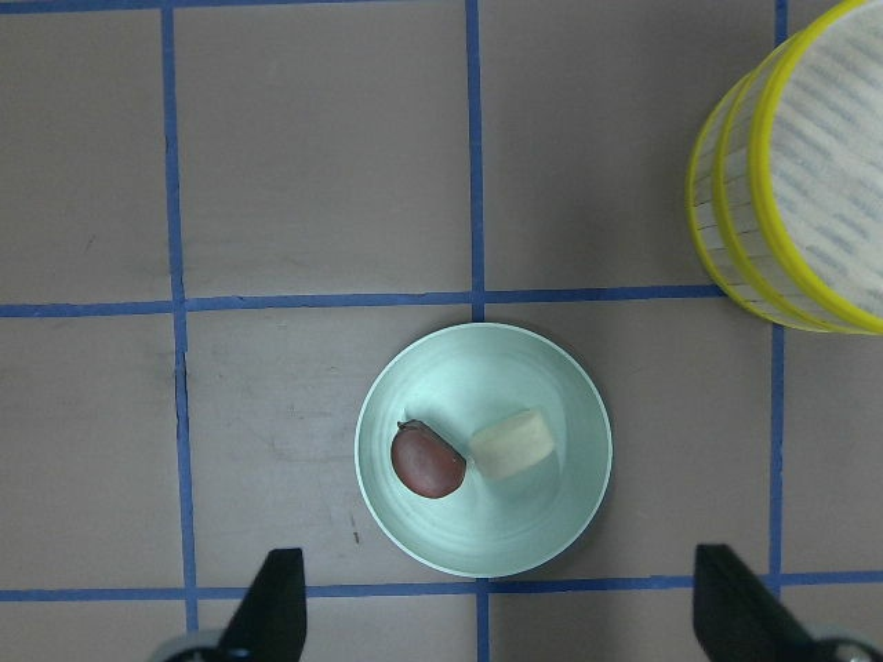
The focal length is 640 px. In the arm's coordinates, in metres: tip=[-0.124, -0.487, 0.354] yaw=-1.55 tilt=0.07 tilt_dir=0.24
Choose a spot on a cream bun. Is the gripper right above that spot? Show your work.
Cream bun: at (512, 444)
Where the gripper would land: (467, 386)
Gap right in the picture ≈ 0.033 m
Gap up in the picture ≈ -0.040 m
Picture right, in the arm's axes = (cos(yaw), sin(yaw)) = (cos(-1.55), sin(-1.55)) = (0.021, -1.000)
Picture up, in the arm's axes = (-sin(yaw), cos(yaw)) = (1.000, 0.021)
Move = gap right × picture right + gap up × picture up = 0.033 × (0.021, -1.000) + (-0.040) × (1.000, 0.021) = (-0.039, -0.034) m
Goal = tip + move = (-0.124, -0.487) + (-0.039, -0.034) = (-0.163, -0.521) m
Length of the move = √((-0.039)² + (-0.034)²) = 0.052 m
Lined up (within 0.02 m)? 0.052 ≥ 0.02, so no
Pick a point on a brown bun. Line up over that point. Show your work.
Brown bun: at (429, 462)
Where the gripper would land: (467, 386)
Gap right in the picture ≈ -0.030 m
Gap up in the picture ≈ -0.052 m
Picture right, in the arm's axes = (cos(yaw), sin(yaw)) = (cos(-1.55), sin(-1.55)) = (0.021, -1.000)
Picture up, in the arm's axes = (-sin(yaw), cos(yaw)) = (1.000, 0.021)
Move = gap right × picture right + gap up × picture up = -0.030 × (0.021, -1.000) + (-0.052) × (1.000, 0.021) = (-0.053, 0.029) m
Goal = tip + move = (-0.124, -0.487) + (-0.053, 0.029) = (-0.177, -0.458) m
Length of the move = √((-0.053)² + 0.029²) = 0.060 m
Lined up before moving (within 0.02 m)? 0.060 ≥ 0.02, so no
